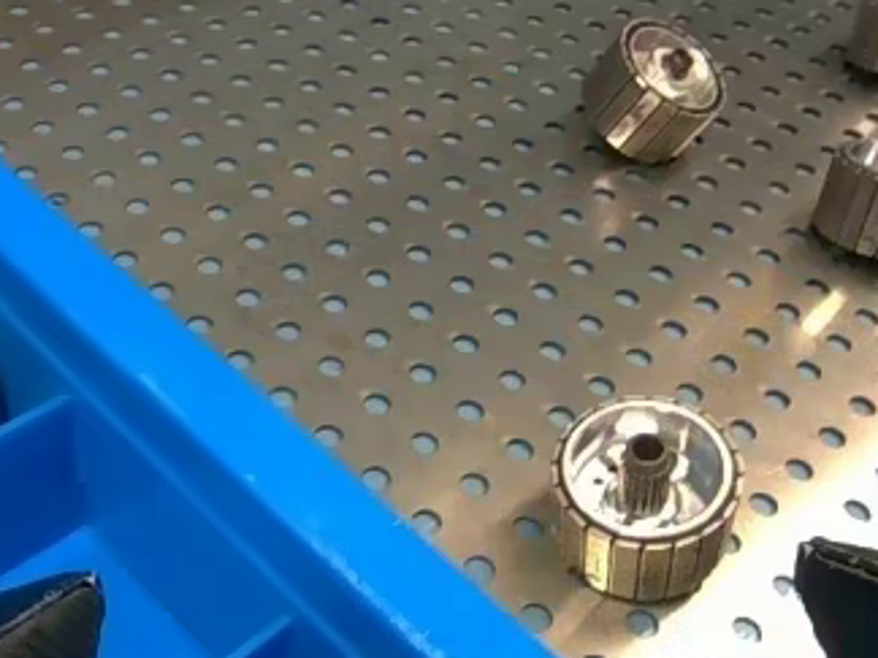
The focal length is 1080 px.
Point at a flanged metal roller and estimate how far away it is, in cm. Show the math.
Pixel: (649, 477)
Opposite edges: (646, 399), (646, 599)
Size in pixels = 599 - 399 = 200 px
Actual size ~ 4.1 cm
Distance = focal length * actual size / size in pixels = 1080 * 4.1 / 200 = 22.1 cm
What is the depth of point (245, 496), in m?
0.142
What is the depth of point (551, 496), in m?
0.229
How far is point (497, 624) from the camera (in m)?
0.130
